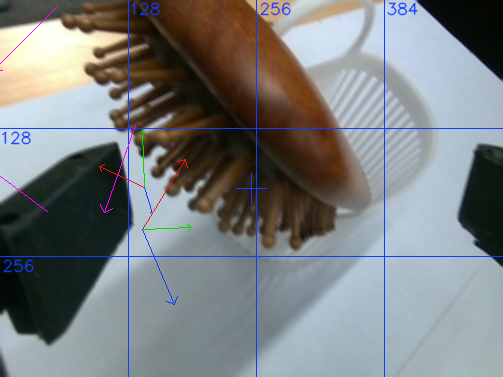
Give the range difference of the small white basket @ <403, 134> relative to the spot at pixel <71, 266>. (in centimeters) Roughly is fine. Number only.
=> 15
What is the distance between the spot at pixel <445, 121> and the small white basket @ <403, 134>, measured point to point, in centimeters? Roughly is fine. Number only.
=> 18
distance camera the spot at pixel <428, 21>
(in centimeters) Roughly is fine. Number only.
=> 46
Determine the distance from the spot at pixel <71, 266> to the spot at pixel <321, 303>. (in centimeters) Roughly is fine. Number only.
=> 19
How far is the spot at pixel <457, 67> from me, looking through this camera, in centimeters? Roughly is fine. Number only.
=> 42
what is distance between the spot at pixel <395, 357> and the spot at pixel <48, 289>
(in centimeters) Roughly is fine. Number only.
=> 23
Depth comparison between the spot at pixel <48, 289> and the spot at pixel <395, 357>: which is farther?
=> spot at pixel <395, 357>
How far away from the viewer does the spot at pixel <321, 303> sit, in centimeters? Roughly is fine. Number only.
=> 23
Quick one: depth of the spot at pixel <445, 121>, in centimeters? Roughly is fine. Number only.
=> 36
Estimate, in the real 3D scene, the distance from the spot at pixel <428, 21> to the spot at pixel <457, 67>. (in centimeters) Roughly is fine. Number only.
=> 9
